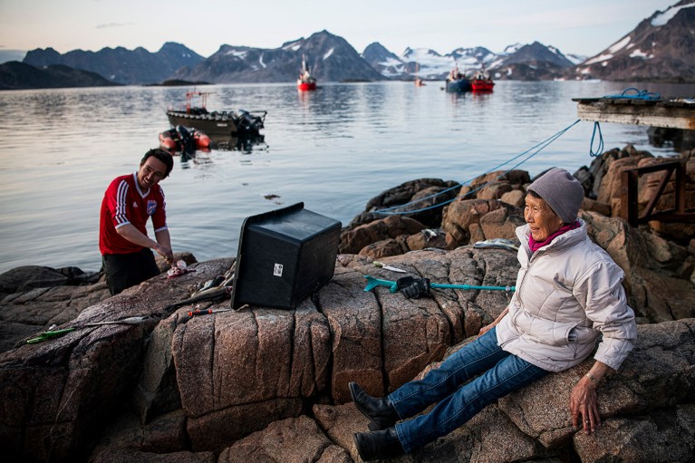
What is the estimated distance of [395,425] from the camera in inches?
150

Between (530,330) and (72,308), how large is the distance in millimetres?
7023

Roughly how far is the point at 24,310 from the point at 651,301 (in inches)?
353

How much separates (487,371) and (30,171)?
2723cm

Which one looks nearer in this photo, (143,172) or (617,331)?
(617,331)

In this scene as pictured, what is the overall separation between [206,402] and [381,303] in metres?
1.82

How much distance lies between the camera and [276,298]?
15.6ft

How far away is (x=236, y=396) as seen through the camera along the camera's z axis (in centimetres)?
450

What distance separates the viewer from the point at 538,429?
143 inches

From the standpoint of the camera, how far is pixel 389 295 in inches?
205

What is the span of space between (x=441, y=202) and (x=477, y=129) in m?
29.5

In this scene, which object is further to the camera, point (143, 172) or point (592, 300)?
point (143, 172)

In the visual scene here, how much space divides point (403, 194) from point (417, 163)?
1030cm

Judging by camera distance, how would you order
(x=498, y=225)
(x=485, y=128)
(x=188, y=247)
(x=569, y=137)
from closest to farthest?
(x=498, y=225), (x=188, y=247), (x=569, y=137), (x=485, y=128)

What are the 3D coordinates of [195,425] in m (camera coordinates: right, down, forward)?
(-1.30, 1.65, 4.45)

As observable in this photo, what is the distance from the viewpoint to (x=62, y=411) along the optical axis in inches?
169

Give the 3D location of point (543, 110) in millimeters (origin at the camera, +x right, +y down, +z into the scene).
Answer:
(22448, -13822, 59875)

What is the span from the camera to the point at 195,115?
46.0 meters

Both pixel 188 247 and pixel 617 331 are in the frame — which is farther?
pixel 188 247

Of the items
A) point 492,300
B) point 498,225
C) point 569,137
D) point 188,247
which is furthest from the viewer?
point 569,137

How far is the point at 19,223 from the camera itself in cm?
1692

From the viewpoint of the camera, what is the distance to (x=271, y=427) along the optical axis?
14.7ft

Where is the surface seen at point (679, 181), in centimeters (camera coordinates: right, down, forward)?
(674, -101, 1062)
